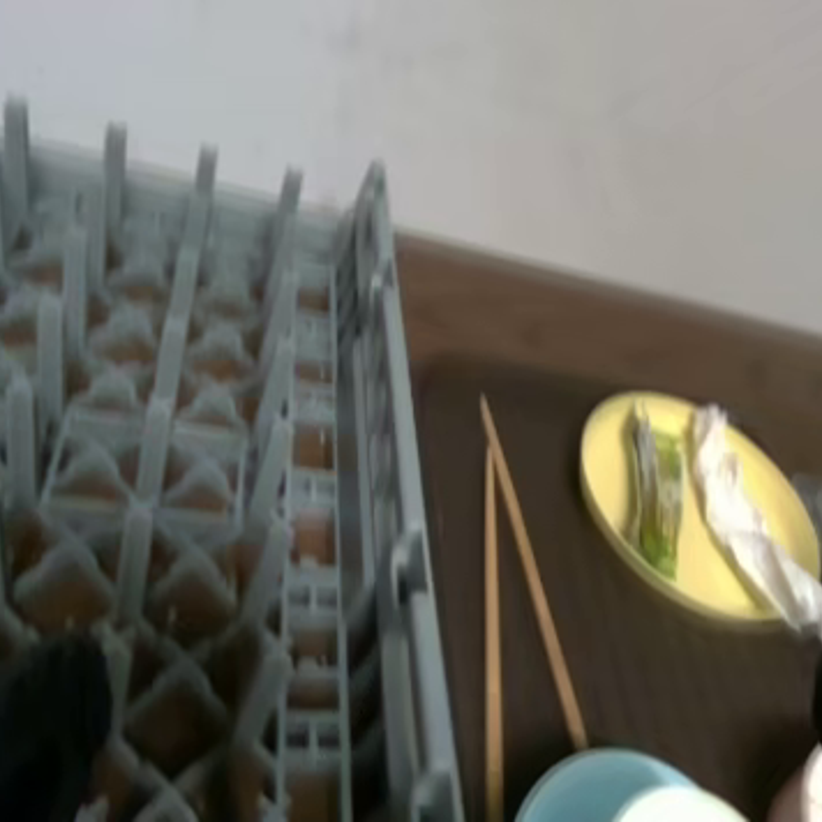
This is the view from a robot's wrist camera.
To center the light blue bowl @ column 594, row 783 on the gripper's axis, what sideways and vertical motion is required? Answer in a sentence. Aligning the claw with the light blue bowl @ column 594, row 783 in the gripper's frame takes 6.1cm to the right and 21.2cm down.
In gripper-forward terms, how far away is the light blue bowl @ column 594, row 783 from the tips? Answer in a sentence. Depth-wise, along the approach, the light blue bowl @ column 594, row 783 lies in front of the fingers by 14.4cm.
